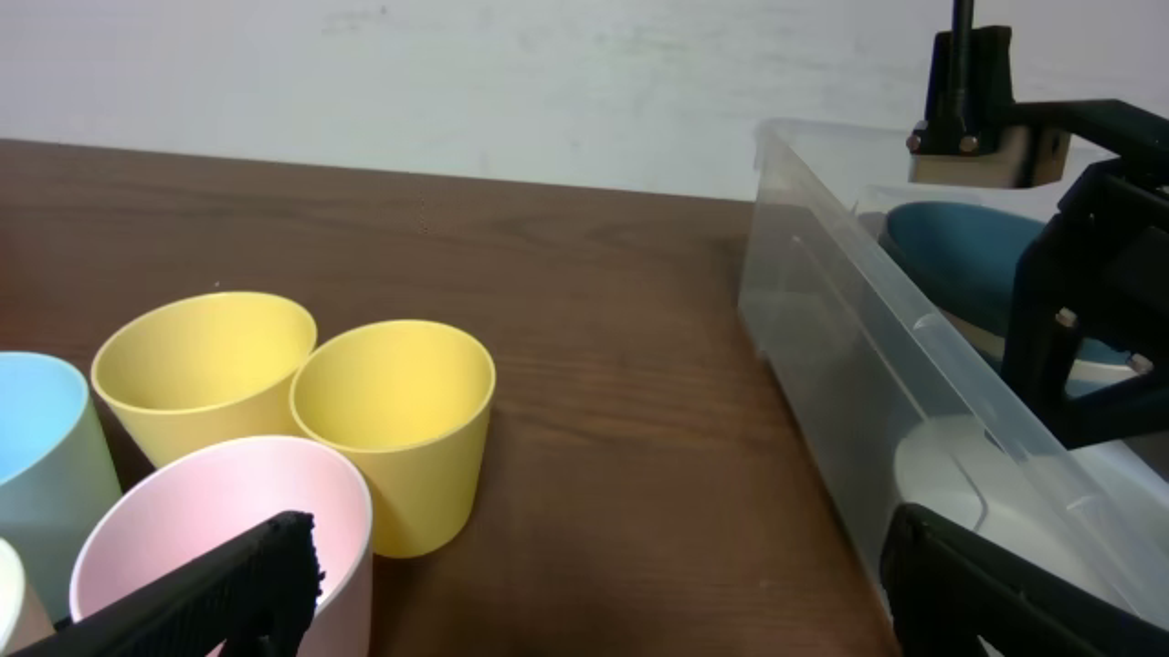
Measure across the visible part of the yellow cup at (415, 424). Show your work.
Actual span ~ 6.2 cm
Endpoints: (355, 461), (494, 377)
Span in the image = sqrt((494 - 355)**2 + (461 - 377)**2) = 162 px
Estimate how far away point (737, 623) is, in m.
0.256
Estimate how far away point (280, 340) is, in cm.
26.9
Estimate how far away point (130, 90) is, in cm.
54.2
